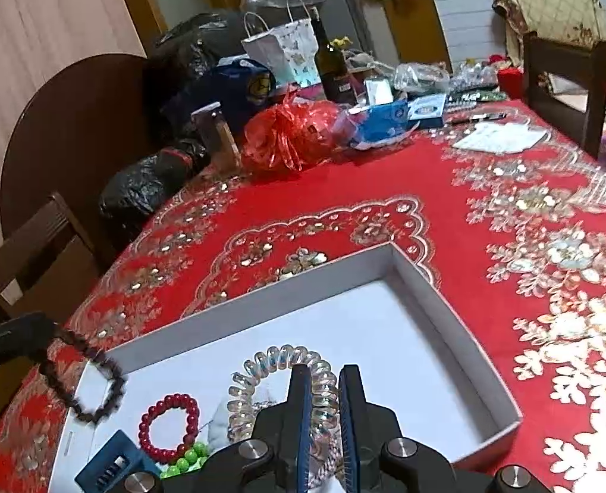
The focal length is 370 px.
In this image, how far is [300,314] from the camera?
1.111 ft

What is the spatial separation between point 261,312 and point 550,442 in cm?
26.9

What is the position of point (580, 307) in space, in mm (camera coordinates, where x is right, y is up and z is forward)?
(220, -42, 227)

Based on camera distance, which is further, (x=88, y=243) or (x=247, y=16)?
(x=247, y=16)

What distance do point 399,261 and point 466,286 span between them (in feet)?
0.210

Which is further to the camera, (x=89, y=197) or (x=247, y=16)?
(x=247, y=16)

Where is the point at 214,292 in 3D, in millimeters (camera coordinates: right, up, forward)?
(-107, -54, 432)

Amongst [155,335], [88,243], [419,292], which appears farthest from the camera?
[88,243]

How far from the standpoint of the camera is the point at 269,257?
1.508 ft

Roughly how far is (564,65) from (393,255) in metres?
0.658

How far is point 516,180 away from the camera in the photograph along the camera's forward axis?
0.424 meters

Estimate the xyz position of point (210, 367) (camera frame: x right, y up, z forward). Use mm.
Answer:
(-86, -109, 317)

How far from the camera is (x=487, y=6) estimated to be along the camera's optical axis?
199.6 centimetres

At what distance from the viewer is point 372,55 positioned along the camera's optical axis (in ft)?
6.028

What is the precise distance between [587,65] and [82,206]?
1445 millimetres

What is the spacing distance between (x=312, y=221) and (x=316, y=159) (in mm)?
252

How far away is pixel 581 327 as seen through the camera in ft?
0.696

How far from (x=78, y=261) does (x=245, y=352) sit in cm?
85.7

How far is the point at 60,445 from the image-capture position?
239mm

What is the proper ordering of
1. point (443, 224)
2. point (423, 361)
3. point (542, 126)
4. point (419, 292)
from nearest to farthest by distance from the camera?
point (423, 361) < point (419, 292) < point (443, 224) < point (542, 126)

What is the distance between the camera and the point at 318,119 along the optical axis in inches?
28.40

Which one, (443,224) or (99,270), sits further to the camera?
(99,270)

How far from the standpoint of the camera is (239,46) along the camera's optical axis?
49.71 inches
